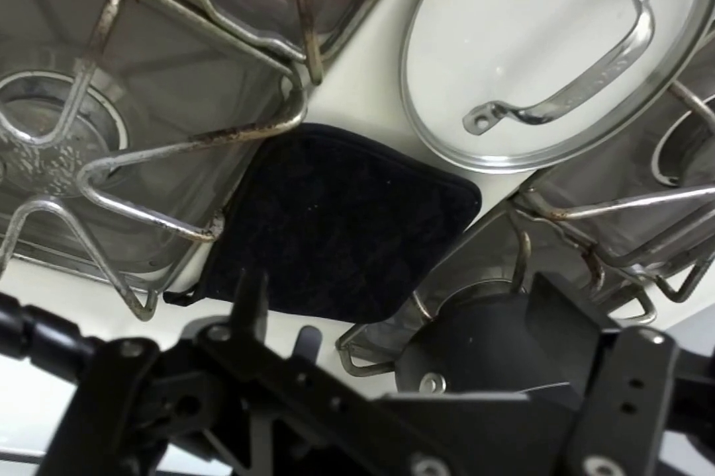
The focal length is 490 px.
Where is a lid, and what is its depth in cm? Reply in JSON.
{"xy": [532, 73], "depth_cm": 27.9}
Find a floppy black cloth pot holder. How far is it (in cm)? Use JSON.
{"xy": [347, 215], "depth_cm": 33.3}
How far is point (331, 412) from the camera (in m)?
0.084
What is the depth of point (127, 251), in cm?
35.6
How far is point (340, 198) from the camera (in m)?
0.322
